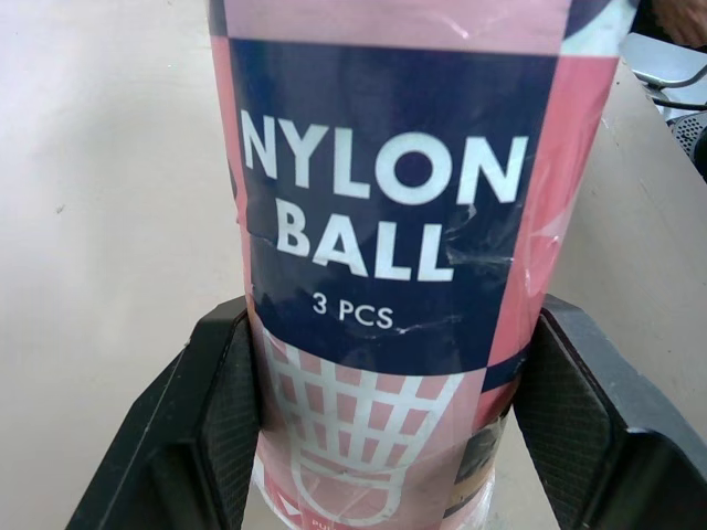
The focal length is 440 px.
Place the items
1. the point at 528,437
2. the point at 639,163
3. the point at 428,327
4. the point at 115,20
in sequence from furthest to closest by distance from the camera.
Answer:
the point at 115,20 → the point at 639,163 → the point at 528,437 → the point at 428,327

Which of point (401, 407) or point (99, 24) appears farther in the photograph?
point (99, 24)

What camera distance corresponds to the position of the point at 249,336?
0.08m

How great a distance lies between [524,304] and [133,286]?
0.14 metres

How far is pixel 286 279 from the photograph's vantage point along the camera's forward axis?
62mm

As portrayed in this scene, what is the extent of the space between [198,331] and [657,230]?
0.18m

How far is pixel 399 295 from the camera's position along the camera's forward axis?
58mm

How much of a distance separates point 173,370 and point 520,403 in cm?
6.3

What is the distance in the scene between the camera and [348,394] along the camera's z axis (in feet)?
0.21

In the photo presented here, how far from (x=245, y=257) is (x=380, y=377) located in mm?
28

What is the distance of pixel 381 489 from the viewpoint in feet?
0.24

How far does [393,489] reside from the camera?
0.07 meters

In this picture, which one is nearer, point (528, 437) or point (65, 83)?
point (528, 437)

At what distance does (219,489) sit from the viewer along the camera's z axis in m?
0.06

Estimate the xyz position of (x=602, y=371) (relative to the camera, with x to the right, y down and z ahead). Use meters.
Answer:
(0.037, 0.016, 0.063)

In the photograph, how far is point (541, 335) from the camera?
2.91 inches

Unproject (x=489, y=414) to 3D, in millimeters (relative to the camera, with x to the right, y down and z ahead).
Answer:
(23, 25, 73)

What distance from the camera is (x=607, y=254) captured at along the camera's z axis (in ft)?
0.55

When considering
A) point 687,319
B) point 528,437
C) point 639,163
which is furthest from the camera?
point 639,163

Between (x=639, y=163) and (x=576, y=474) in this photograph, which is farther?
(x=639, y=163)

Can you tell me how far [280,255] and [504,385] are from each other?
1.65 inches

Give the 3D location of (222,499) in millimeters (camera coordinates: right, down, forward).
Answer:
(-19, 35, 64)
